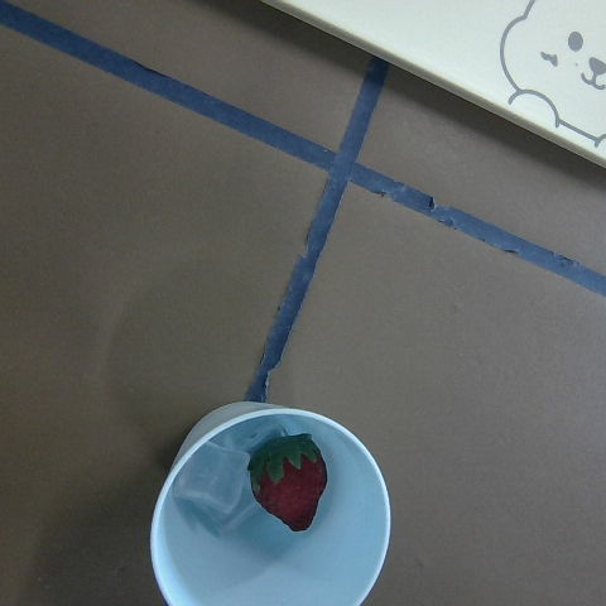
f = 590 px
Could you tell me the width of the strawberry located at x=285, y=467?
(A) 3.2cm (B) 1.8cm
(A) 3.2cm
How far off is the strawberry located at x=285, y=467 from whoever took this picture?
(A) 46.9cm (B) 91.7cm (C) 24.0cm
(C) 24.0cm
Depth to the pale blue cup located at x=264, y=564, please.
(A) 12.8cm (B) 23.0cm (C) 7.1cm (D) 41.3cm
(B) 23.0cm
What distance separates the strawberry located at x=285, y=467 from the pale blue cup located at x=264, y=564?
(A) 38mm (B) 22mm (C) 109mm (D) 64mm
(A) 38mm
